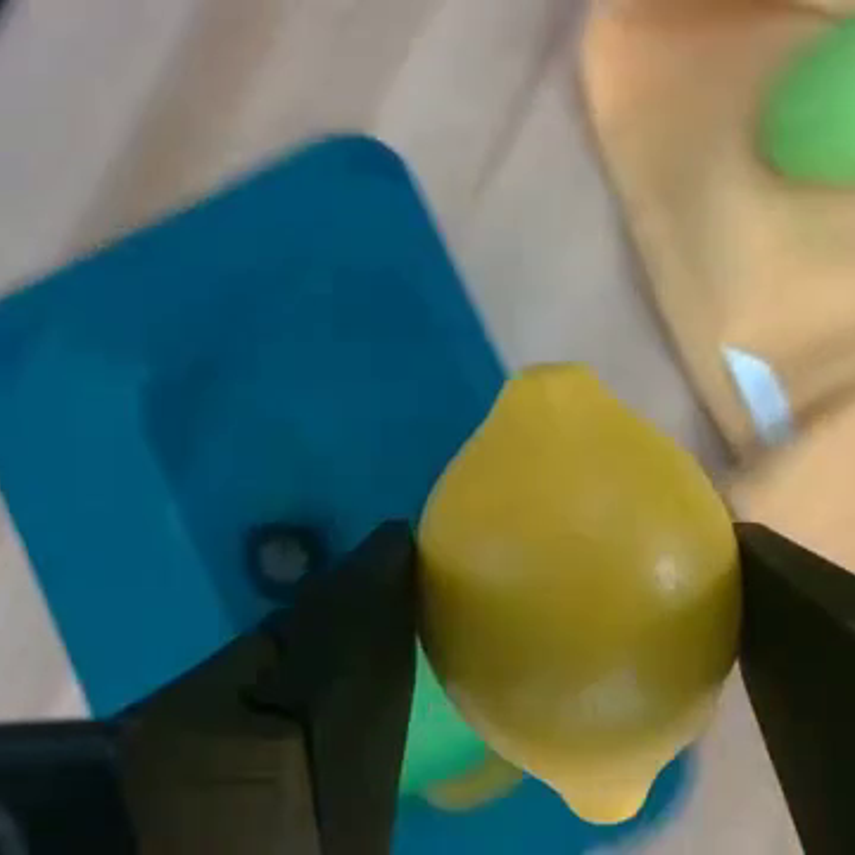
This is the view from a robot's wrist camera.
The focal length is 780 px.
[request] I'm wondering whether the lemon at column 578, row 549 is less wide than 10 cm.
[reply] Yes
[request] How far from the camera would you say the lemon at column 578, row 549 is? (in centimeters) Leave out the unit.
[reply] 8.7
